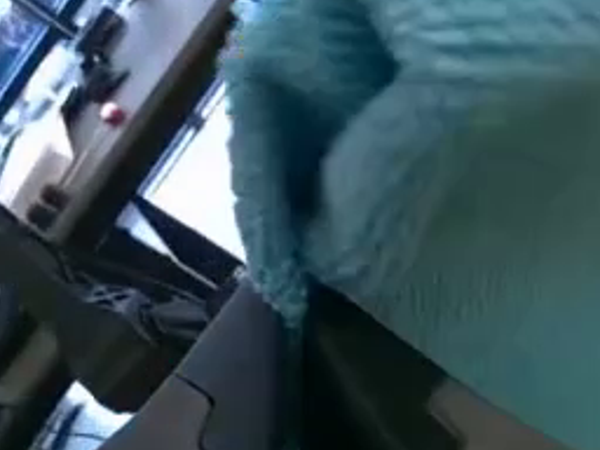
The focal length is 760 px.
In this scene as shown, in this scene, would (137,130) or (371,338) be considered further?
(137,130)

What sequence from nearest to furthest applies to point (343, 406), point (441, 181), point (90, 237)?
1. point (343, 406)
2. point (441, 181)
3. point (90, 237)

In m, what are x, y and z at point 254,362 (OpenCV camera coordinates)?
(-0.005, 0.014, 0.078)

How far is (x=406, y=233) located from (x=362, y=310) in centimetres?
1.3

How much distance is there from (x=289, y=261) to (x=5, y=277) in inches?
19.30

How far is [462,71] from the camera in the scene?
0.299ft

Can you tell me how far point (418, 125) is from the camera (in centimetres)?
9.4

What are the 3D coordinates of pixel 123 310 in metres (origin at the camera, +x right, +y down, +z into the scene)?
(-0.131, 0.063, 0.551)

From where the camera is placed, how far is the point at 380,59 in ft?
0.317

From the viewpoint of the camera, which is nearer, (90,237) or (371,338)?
(371,338)

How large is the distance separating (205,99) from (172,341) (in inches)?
16.97

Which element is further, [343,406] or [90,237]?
[90,237]

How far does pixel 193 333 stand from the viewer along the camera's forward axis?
22.69 inches

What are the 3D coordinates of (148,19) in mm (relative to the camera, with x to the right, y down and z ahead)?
(-219, -296, 1063)

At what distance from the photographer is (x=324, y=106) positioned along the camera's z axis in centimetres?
9.7

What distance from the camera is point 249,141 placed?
3.80 inches

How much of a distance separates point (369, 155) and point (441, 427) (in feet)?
0.127

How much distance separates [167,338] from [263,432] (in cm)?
50.7

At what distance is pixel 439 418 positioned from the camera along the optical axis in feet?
0.225

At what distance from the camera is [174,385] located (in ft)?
0.237

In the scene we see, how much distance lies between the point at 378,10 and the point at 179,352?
491 millimetres

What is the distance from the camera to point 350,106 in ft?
0.321

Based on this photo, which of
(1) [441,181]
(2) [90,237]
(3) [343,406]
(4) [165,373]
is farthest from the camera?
(2) [90,237]
